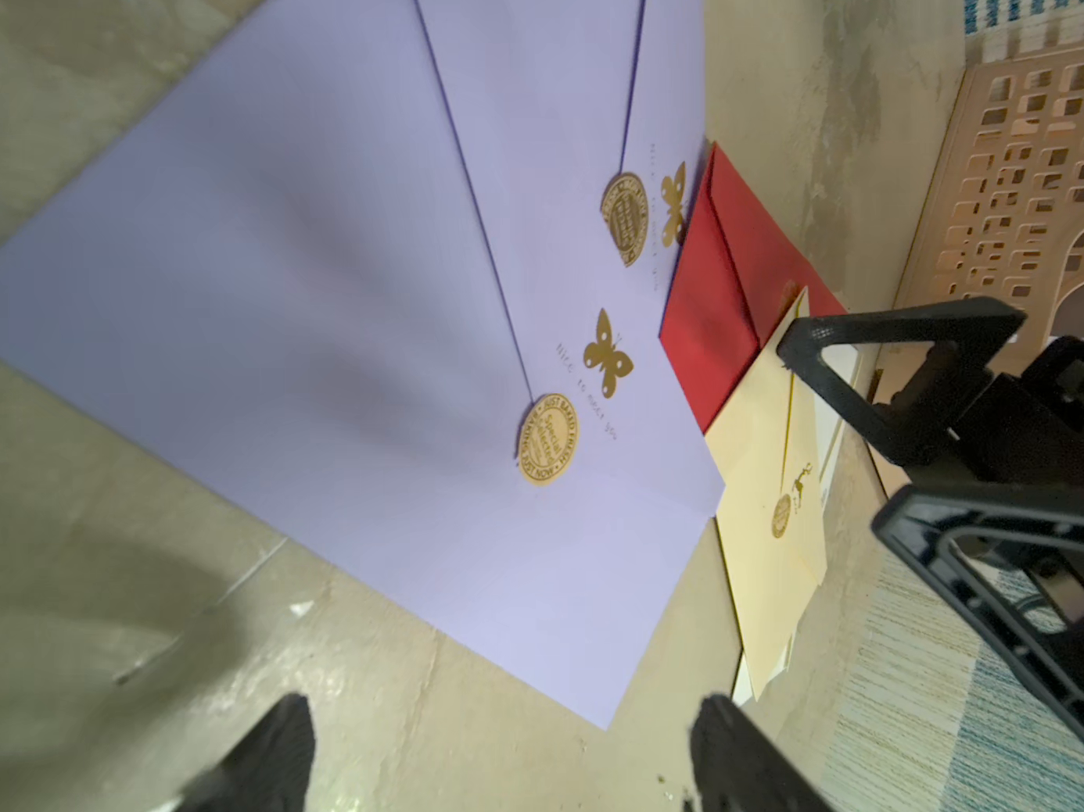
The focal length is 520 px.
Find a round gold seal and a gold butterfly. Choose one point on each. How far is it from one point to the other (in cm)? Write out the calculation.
Round gold seal: pixel (547, 431), depth ≈ 15.0 cm
Gold butterfly: pixel (600, 356), depth ≈ 16.1 cm
Gap in the image plane ≈ 2.7 cm
Depth gap = 16.1 - 15.0 = 1.1 cm
Total distance = √(gap in the image plane² + depth gap²) = √(2.7² + 1.1²) = 2.9 cm
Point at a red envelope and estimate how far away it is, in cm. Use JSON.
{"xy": [741, 272], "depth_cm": 21.5}
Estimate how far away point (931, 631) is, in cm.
62.2
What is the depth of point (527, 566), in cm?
15.5
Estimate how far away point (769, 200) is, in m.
0.225
